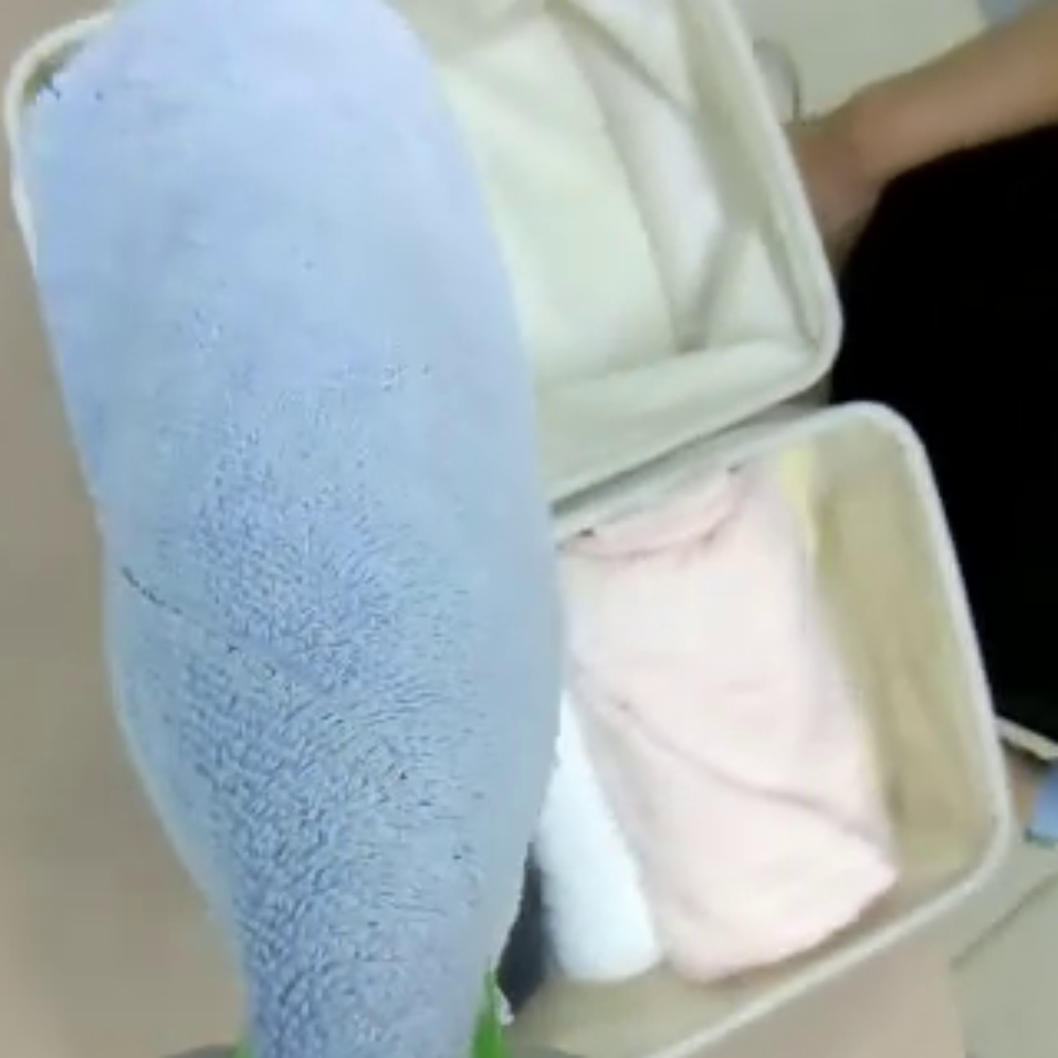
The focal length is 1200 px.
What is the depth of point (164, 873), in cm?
55.1
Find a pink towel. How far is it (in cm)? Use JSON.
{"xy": [724, 727], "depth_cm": 44.2}
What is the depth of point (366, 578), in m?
0.12
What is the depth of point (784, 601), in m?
0.43
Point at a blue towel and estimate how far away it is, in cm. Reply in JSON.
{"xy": [266, 253], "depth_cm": 13.5}
